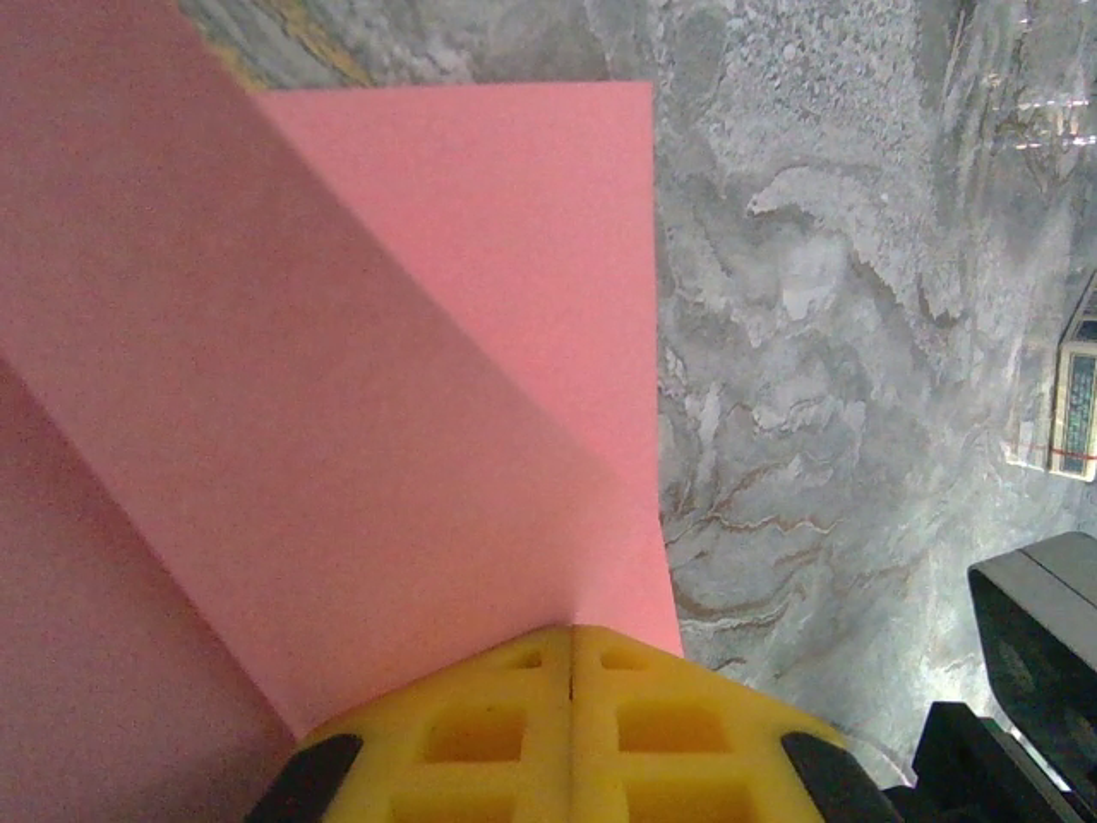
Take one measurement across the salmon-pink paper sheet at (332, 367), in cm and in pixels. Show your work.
Actual span ≈ 5.9 cm
Edges: (318, 92), (351, 705)
Span in pixels = √((351 - 318)² + (705 - 92)²) = 614 px
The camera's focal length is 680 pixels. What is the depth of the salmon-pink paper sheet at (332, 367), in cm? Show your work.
Depth = focal length × actual span / span in pixels = 680 × 5.9 / 614 = 6.5 cm
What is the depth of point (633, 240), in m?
0.086
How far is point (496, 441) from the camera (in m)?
0.076
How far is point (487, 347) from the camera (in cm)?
7.2
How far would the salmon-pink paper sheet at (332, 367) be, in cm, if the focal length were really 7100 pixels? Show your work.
Depth = focal length × actual span / span in pixels = 7100 × 5.9 / 614 = 68.2 cm
